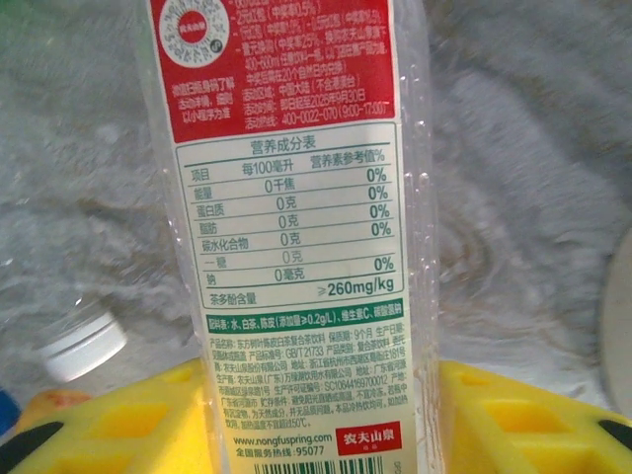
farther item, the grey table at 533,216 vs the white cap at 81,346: grey table
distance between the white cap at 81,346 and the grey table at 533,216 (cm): 26.9
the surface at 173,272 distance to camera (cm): 20.4
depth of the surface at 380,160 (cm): 6.7
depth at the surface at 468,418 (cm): 6.4
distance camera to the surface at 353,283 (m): 0.070
